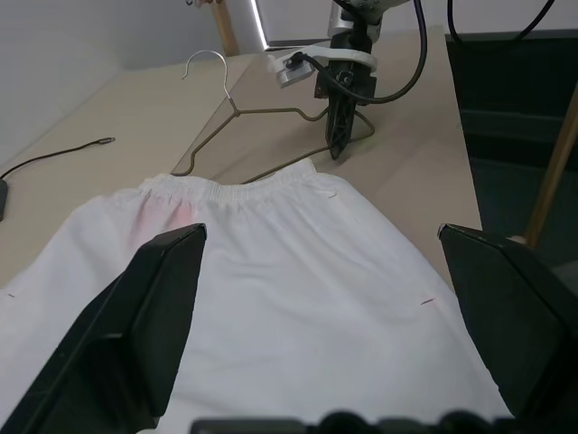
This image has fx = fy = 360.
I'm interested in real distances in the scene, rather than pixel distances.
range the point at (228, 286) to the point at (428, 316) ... 7.3 inches
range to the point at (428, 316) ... 11.2 inches
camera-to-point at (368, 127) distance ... 19.5 inches
